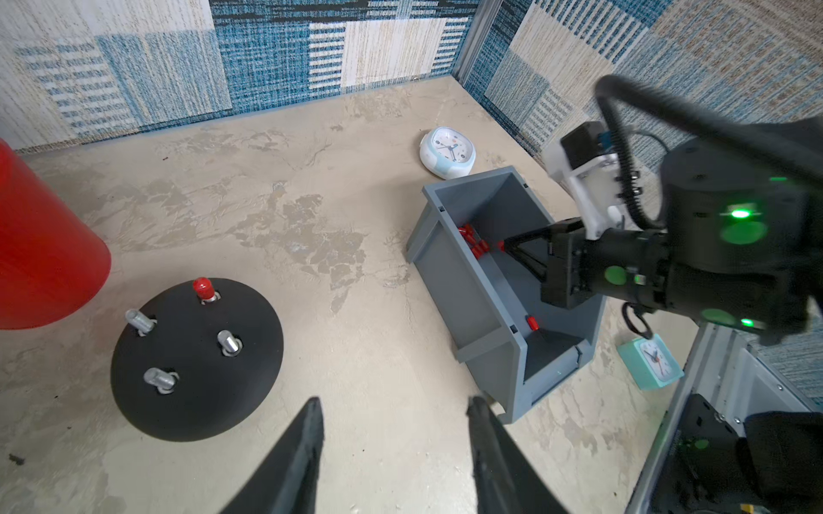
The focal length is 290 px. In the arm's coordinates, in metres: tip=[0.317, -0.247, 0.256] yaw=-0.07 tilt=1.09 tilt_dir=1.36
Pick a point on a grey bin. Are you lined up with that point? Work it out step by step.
Grey bin: at (484, 291)
Going straight down, the gripper lands at: (337, 444)
Offset right in the picture ≈ 0.120 m
Offset up in the picture ≈ 0.115 m
Picture right, in the arm's axes = (cos(yaw), sin(yaw)) = (cos(-0.07), sin(-0.07)) = (0.998, -0.070)
Picture up, in the arm's axes = (-sin(yaw), cos(yaw)) = (0.070, 0.998)
Move = offset right × picture right + offset up × picture up = 0.120 × (0.998, -0.070) + 0.115 × (0.070, 0.998) = (0.128, 0.106) m
Goal = tip + move = (0.317, -0.247) + (0.128, 0.106) = (0.445, -0.141) m
Length of the move = √(0.128² + 0.106²) = 0.166 m
Lined up (within 0.02 m)? 0.166 ≥ 0.02, so no
